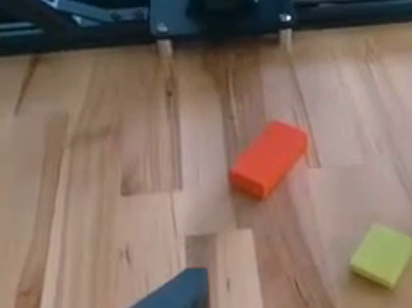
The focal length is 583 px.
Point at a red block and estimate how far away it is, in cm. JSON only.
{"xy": [269, 156], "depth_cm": 41.5}
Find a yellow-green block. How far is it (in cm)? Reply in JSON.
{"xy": [382, 255], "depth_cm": 35.4}
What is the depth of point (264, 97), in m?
0.479
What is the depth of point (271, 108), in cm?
47.1
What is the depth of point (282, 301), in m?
0.352
